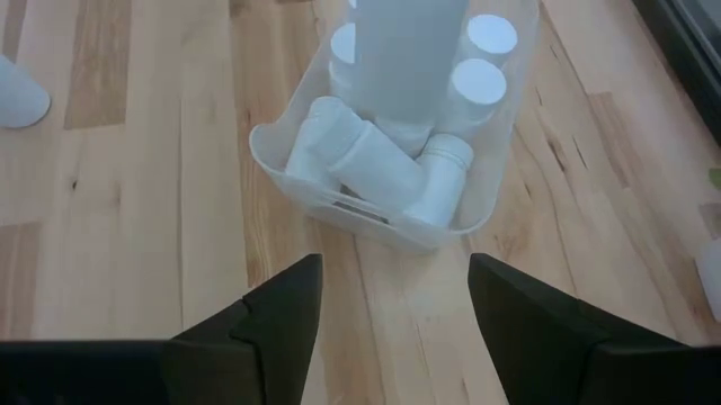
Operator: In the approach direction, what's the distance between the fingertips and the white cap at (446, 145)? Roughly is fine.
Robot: 0.15 m.
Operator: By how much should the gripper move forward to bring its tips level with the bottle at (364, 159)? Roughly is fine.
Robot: 0.11 m.
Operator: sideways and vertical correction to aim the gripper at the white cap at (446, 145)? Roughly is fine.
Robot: Right 0.05 m and up 0.01 m.
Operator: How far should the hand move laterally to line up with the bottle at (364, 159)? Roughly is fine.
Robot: Left 0.01 m.
